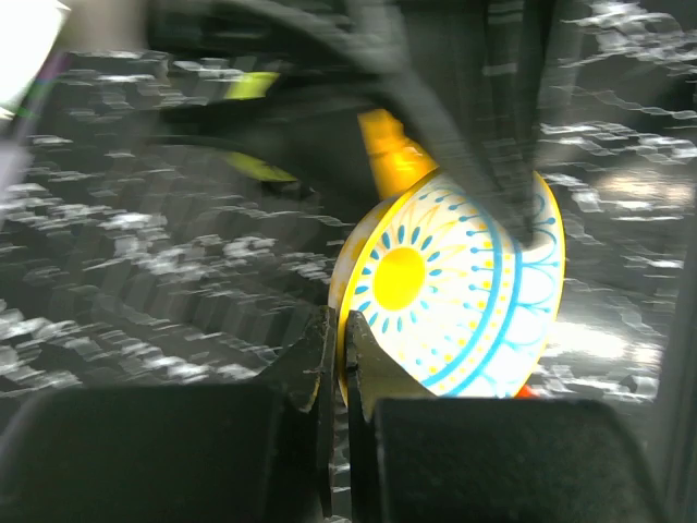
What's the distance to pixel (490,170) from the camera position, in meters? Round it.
About 0.12 meters
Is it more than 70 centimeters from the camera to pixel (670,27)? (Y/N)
N
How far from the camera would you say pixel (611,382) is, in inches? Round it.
About 14 inches
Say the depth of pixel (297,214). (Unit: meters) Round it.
About 0.43 meters
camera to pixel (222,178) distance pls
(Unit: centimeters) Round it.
About 45 centimeters
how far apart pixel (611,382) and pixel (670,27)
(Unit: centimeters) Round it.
About 34 centimeters
